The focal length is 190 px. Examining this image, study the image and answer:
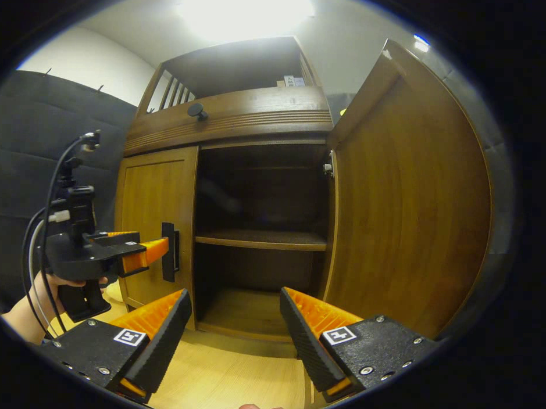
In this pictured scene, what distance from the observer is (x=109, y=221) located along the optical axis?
2.861 feet

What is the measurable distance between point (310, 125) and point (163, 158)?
0.36 metres

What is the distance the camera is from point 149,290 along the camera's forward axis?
384mm

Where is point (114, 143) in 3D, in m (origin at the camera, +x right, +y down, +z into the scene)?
(-1.126, -0.535, 0.922)

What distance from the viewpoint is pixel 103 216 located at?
838 millimetres

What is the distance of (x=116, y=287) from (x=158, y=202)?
1.600 ft

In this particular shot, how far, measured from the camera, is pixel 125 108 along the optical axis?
98.4cm

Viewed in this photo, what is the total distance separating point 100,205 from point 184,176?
3.327ft

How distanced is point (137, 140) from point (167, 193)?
0.777 feet

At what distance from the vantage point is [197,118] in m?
0.38

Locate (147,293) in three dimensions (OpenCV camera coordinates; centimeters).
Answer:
(-34.2, 29.3, 38.4)

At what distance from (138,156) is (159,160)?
0.10 metres

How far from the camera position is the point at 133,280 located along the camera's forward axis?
0.39 meters

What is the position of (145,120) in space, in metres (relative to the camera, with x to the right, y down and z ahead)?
(-0.375, -0.303, 0.417)

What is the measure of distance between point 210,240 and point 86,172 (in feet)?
3.81

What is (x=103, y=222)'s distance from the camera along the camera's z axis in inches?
32.72

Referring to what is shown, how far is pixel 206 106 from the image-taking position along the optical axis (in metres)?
0.39

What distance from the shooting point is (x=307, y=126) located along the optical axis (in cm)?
34.0
